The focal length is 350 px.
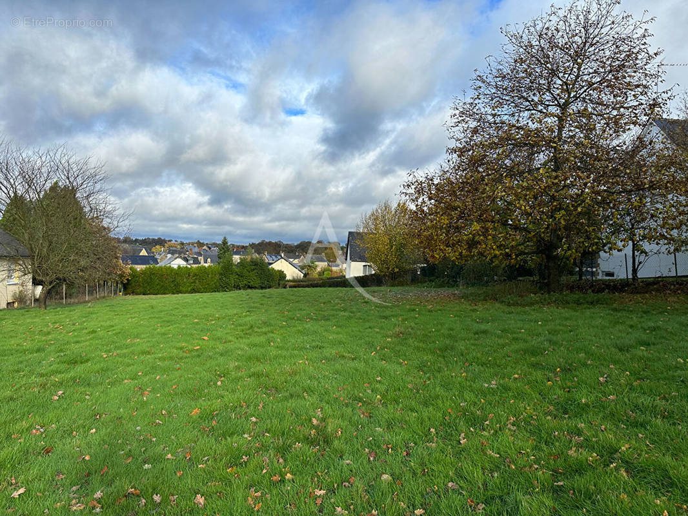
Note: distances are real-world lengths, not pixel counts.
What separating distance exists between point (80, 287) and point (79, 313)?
40.0 feet

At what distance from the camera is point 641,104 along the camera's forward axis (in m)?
11.1

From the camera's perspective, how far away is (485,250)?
11.2 m

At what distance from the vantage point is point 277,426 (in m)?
3.88

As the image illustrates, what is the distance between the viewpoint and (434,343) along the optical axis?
6.95m

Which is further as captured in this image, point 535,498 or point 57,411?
point 57,411

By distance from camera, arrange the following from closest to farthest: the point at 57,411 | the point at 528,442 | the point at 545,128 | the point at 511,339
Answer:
the point at 528,442, the point at 57,411, the point at 511,339, the point at 545,128

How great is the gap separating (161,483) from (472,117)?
44.1 ft

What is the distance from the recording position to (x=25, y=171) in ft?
54.6

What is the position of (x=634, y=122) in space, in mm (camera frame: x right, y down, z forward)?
(8983, -4187, 10805)

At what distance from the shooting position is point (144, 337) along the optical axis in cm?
840

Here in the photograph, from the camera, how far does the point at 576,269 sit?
1962cm

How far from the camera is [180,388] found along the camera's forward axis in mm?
5102

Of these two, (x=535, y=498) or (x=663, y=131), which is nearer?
(x=535, y=498)

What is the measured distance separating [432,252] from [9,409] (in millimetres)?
11748

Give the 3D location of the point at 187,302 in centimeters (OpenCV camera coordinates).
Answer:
(-690, 198, 1538)

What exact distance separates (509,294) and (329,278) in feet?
84.1

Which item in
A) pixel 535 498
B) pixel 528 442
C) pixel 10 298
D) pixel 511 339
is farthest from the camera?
pixel 10 298

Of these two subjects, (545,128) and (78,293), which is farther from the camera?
(78,293)

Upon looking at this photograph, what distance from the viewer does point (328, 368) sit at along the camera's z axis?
5.81 metres

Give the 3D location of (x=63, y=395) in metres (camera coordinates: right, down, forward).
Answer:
(-3.96, 1.94, 4.93)

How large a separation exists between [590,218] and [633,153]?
2419 mm

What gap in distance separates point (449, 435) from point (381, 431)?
70 cm
